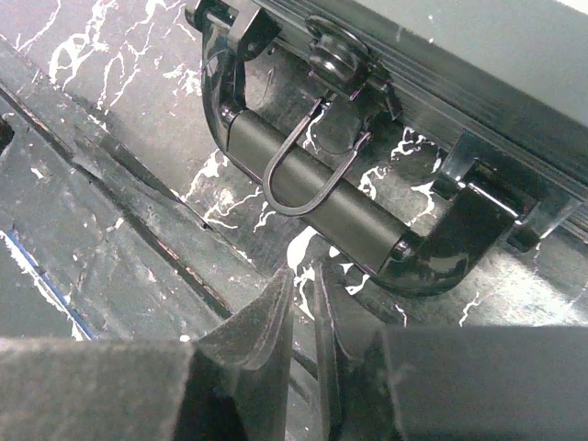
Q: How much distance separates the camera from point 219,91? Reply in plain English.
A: Looks like 17.3 cm.
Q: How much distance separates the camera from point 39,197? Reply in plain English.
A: Looks like 25.5 cm.
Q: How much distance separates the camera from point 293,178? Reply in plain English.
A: Looks like 16.1 cm.
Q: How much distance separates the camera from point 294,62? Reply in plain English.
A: Looks like 19.6 cm.
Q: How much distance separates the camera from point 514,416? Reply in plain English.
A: Looks like 2.9 cm.
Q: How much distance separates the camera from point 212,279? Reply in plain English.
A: Looks like 20.3 cm.
